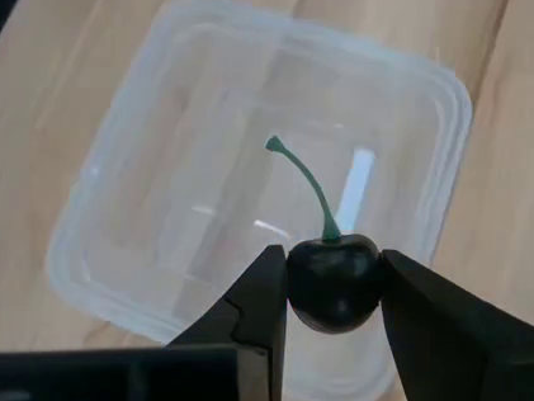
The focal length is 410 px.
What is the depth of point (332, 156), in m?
0.266
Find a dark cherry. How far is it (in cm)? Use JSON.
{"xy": [332, 282], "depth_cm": 10.3}
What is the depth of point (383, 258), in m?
0.102
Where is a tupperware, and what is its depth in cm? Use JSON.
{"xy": [269, 194], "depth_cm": 26.2}
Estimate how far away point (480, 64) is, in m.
0.276
